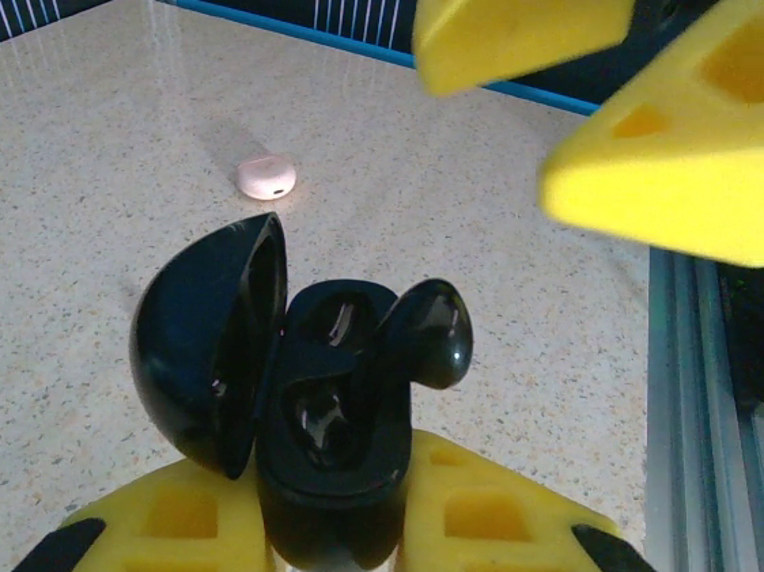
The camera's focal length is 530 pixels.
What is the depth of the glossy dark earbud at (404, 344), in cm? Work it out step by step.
Real size: about 1.7 cm
Edges: (358, 360), (471, 322)
Apparent size = sqrt((471 - 358)^2 + (360 - 322)^2) = 119 px
Distance from the camera = focal length * real size / apparent size = 530 * 1.7 / 119 = 7.6 cm
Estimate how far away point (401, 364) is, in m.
0.071
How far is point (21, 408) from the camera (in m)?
0.280
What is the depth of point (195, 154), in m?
0.468
